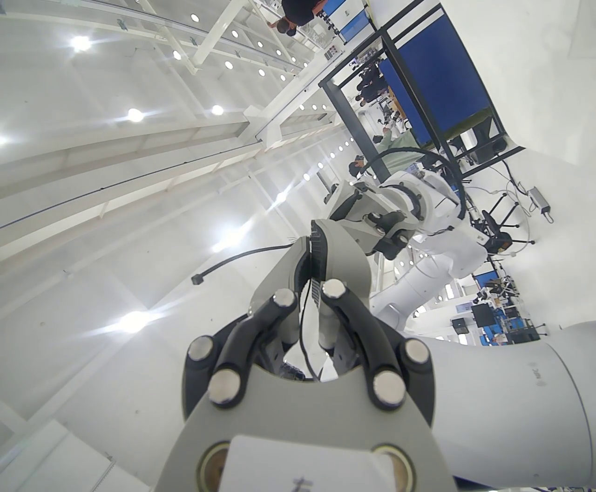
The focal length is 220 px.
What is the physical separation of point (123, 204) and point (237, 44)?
14.618 ft

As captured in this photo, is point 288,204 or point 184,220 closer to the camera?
point 184,220

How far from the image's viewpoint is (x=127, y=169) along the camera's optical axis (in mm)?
3602

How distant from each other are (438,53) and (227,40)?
5482 millimetres

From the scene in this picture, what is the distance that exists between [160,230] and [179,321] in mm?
1632

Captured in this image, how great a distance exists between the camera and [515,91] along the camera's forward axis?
0.41 m

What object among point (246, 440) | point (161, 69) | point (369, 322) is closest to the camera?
point (246, 440)

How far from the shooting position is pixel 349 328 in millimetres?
76

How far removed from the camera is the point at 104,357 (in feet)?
9.71

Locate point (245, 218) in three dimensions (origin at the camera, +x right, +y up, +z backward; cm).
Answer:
(-131.6, 34.8, -486.8)

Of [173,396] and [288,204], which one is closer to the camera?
[173,396]

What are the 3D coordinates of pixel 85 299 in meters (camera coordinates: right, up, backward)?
(-3.255, -0.961, -2.981)

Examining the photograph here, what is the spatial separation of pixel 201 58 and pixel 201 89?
0.57m

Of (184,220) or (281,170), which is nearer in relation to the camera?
(184,220)

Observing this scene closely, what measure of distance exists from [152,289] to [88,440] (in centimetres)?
222.2

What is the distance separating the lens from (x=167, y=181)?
151.58 inches

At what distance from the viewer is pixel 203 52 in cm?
421.0

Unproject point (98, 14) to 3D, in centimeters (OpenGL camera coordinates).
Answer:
(-326.8, 342.3, -292.8)

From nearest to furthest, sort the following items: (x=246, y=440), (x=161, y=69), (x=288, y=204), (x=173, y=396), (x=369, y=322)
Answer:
(x=246, y=440)
(x=369, y=322)
(x=173, y=396)
(x=161, y=69)
(x=288, y=204)

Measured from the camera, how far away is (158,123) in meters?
3.67

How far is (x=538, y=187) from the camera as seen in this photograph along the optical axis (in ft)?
6.94

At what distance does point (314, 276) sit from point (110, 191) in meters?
4.48

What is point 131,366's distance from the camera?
3166 mm
